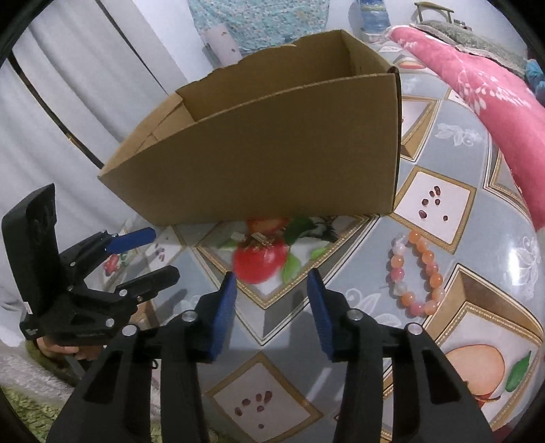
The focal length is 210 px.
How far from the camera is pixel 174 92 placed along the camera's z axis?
11.37 inches

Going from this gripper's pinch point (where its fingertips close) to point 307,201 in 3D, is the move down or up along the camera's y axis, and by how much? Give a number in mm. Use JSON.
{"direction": "up", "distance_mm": 55}

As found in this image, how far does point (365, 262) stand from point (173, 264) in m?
0.194

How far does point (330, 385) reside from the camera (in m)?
0.102

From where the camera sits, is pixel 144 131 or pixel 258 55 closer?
pixel 258 55

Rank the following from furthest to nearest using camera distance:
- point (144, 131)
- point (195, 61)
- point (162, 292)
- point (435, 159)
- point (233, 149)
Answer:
point (195, 61), point (144, 131), point (162, 292), point (435, 159), point (233, 149)

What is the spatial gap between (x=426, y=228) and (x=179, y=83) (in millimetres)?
1899

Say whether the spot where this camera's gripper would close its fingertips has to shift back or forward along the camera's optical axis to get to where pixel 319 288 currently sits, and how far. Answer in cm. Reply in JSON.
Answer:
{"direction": "back", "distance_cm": 3.0}

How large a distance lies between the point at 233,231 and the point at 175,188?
0.230 ft

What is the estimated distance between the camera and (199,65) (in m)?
1.377

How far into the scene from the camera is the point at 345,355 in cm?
6.2

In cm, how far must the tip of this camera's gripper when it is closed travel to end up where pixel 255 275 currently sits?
4.2

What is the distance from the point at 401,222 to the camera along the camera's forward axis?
0.463ft

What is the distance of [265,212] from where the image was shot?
0.601ft

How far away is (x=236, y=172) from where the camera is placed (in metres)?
0.141

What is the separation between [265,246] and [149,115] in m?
0.272

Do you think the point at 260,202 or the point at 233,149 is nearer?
the point at 233,149

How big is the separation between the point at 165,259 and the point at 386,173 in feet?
0.784

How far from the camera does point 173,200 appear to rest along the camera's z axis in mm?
194

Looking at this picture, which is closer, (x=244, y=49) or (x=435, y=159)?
(x=435, y=159)

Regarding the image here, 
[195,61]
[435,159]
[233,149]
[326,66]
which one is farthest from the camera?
[195,61]

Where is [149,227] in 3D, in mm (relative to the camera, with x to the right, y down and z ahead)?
(-134, 2, 205)

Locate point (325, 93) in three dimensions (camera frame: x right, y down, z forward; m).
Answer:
(0.025, -0.060, 0.079)

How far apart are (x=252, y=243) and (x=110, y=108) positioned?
4.895 feet

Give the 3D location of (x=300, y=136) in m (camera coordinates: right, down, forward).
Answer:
(0.017, -0.048, 0.104)

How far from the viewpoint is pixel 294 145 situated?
0.362 ft

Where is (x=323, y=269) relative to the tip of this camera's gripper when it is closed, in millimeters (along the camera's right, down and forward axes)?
(39, -4, 20)
